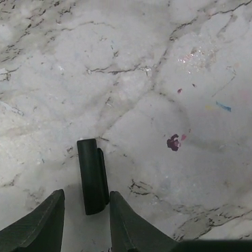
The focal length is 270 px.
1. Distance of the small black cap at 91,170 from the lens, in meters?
0.146m
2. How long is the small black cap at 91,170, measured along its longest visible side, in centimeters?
4.1cm
